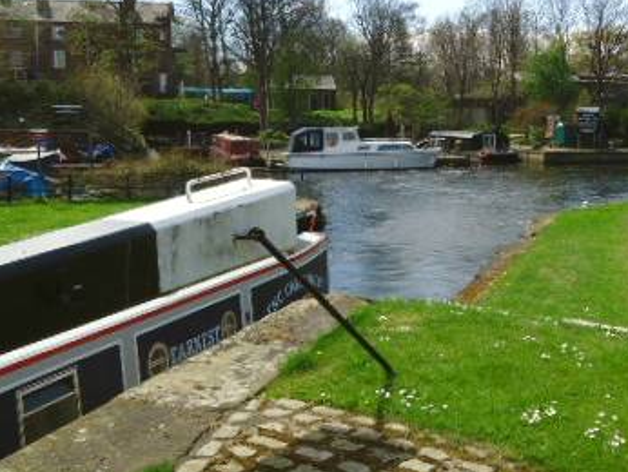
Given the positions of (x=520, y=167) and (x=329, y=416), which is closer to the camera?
(x=329, y=416)

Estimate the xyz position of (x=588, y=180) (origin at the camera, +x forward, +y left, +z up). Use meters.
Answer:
(44.45, -15.33, 3.05)

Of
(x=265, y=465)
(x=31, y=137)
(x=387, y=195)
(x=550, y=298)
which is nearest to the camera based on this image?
(x=265, y=465)

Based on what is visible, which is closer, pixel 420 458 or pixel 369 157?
pixel 420 458

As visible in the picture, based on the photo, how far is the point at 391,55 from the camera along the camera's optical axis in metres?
77.1

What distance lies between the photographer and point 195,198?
968cm

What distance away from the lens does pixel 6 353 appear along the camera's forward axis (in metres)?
7.25

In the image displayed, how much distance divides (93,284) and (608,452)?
4.99m

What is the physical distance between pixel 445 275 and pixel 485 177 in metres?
28.3

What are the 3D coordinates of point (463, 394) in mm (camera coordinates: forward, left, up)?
(6416, -1169, -1234)

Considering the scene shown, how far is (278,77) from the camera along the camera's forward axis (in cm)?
6792

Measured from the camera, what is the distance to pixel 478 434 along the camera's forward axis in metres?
5.71

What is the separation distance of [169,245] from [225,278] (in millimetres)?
1083

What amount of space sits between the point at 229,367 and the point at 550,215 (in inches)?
994

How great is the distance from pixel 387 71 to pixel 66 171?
4676cm

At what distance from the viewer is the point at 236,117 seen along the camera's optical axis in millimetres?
61883

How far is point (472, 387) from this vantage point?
6576mm

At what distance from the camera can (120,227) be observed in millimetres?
8399

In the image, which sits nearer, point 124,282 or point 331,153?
point 124,282

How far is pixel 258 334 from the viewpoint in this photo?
7745 mm

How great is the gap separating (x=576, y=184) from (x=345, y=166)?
1562 cm

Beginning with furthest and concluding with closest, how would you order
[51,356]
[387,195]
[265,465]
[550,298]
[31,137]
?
[31,137], [387,195], [550,298], [51,356], [265,465]

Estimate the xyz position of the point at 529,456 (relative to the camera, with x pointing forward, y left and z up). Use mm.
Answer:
(5384, -1410, -1442)
